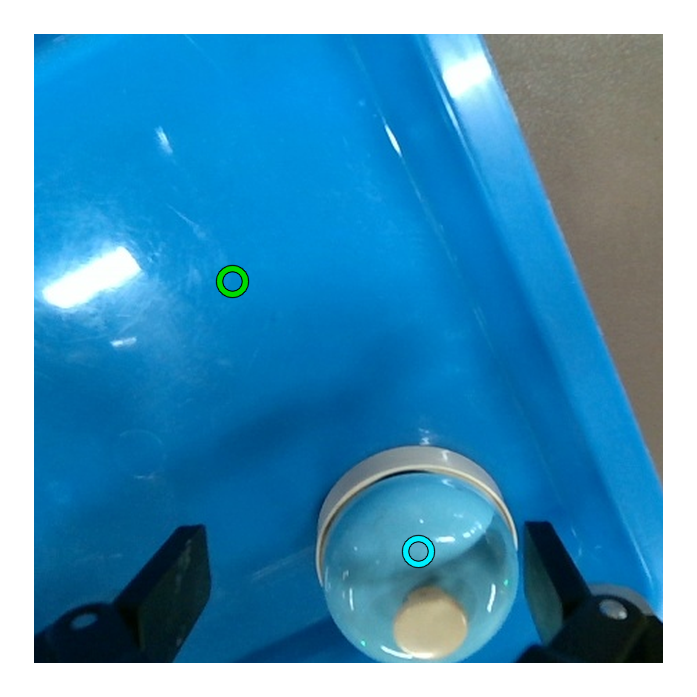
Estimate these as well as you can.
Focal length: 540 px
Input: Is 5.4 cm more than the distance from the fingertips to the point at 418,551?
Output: yes
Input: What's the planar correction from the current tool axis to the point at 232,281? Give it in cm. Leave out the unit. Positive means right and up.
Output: (-3.8, +7.7)
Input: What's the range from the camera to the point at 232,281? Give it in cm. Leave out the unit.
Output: 15.7
